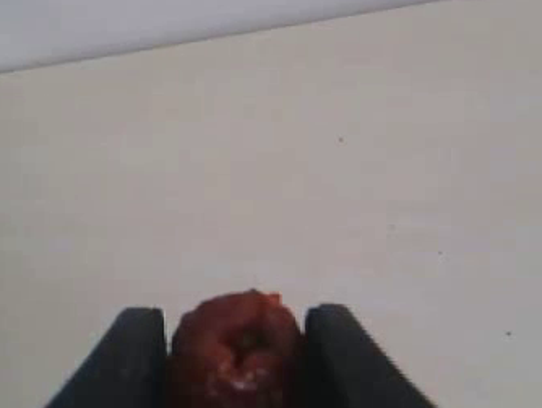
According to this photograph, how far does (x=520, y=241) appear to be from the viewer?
0.969 feet

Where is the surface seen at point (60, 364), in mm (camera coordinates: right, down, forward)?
(-100, 76, 383)

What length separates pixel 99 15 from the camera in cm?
40.7

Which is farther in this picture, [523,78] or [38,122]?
[38,122]

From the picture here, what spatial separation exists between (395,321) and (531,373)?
0.051 meters

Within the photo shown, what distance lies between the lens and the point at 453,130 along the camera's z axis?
12.68 inches

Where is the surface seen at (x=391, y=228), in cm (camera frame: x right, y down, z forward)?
(4.8, 0.9, 32.2)

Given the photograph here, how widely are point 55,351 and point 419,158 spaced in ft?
0.644

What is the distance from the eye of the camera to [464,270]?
30.1 centimetres

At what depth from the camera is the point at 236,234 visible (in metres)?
0.358

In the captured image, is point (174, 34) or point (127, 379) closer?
point (127, 379)

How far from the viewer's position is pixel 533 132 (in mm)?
306

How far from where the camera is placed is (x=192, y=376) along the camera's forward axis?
0.352 ft

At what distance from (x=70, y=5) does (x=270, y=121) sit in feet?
0.411

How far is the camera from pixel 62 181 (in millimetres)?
427

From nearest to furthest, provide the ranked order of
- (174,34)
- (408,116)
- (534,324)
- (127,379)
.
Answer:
(127,379)
(534,324)
(408,116)
(174,34)

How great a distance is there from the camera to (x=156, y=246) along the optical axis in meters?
0.379

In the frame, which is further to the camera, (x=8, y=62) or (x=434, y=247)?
(x=8, y=62)

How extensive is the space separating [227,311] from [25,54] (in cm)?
39.1

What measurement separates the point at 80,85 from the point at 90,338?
0.489 ft

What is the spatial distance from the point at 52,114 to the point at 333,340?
1.234ft

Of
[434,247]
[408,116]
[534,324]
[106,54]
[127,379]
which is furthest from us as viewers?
[106,54]

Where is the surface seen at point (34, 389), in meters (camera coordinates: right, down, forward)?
(-0.113, 0.088, 0.386)
